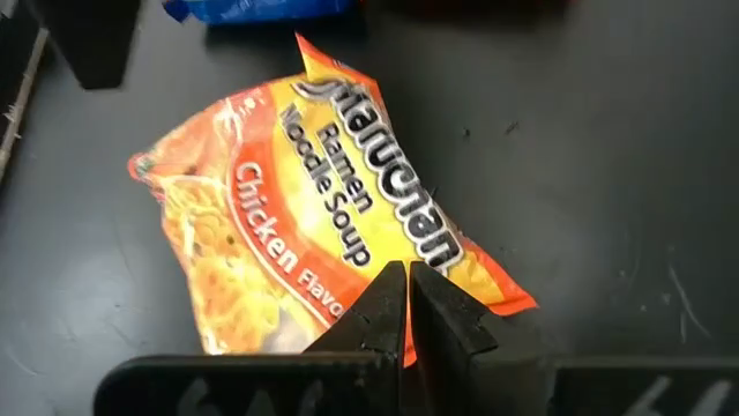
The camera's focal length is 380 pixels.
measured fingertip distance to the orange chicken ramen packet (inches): 1.7
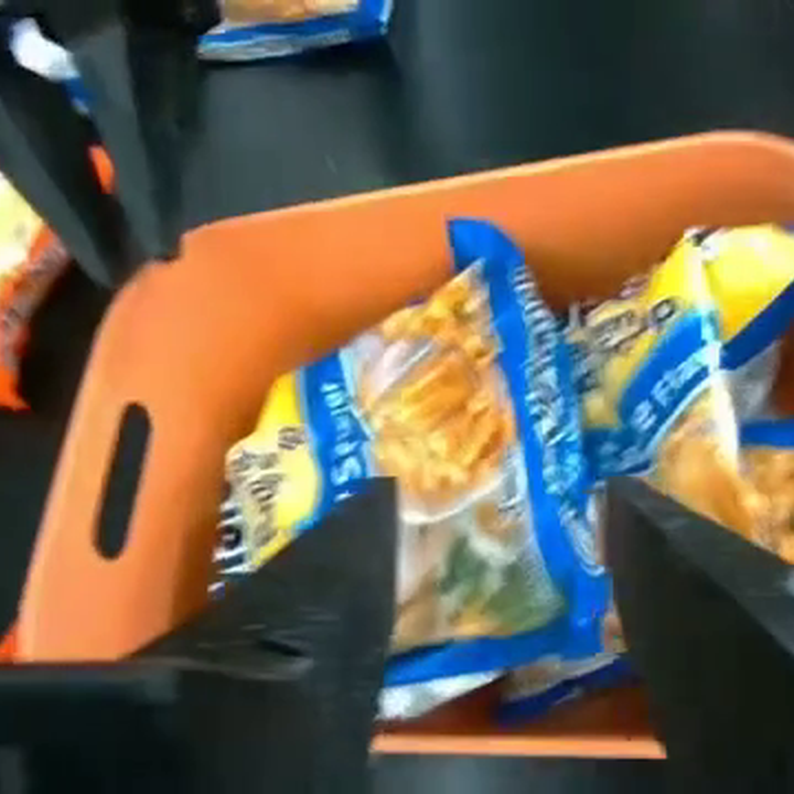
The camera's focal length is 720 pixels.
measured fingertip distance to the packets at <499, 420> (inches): 3.0
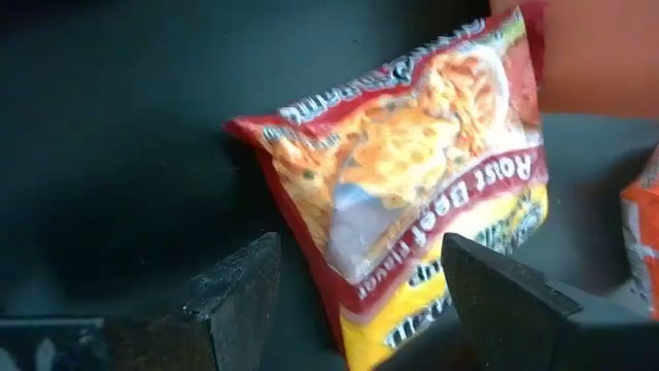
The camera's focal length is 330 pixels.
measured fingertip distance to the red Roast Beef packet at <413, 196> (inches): 0.9
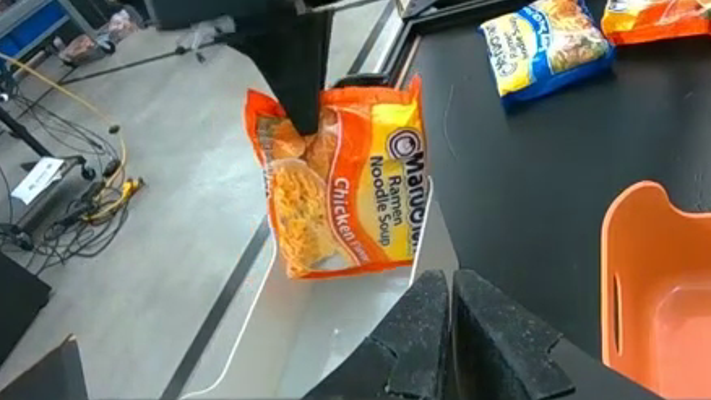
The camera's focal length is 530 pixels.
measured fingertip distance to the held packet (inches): 8.7
